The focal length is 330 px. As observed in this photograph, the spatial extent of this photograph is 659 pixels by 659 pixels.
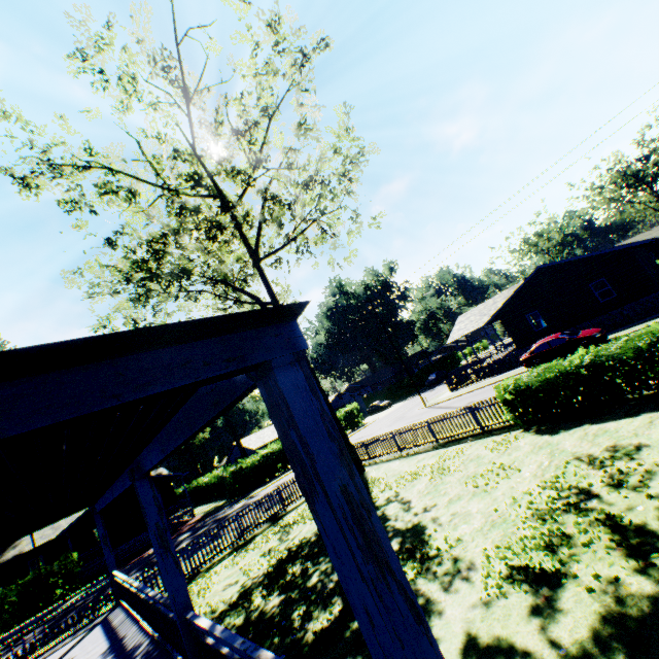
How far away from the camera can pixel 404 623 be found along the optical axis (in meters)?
1.62

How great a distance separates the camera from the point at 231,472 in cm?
3256

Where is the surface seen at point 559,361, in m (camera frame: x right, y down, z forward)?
(8.12, 1.15, 11.63)

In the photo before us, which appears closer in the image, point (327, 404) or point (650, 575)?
point (650, 575)

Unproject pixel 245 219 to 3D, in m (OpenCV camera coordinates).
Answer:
(-4.24, -5.54, 16.64)

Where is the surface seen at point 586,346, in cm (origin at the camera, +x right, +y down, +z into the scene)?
(1586, 105, 2034)

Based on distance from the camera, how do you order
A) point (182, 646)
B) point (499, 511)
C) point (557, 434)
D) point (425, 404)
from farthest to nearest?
point (425, 404) → point (557, 434) → point (499, 511) → point (182, 646)

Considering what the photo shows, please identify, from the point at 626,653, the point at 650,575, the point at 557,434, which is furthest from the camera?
the point at 557,434

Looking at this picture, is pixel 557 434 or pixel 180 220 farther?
pixel 180 220

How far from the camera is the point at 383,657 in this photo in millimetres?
1623

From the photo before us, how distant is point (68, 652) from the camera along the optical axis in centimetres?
930

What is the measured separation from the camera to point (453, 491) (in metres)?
10.0

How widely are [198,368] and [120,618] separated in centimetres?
1330

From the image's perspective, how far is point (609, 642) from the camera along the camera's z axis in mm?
3881

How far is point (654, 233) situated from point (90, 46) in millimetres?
65306

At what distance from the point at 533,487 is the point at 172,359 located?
30.9 feet

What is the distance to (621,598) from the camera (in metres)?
4.31

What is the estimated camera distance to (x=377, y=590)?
5.31 ft

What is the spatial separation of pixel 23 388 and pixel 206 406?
1839mm

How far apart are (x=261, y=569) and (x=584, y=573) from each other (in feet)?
32.9

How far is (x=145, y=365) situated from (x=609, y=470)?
374 inches

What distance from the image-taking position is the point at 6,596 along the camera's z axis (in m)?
21.2
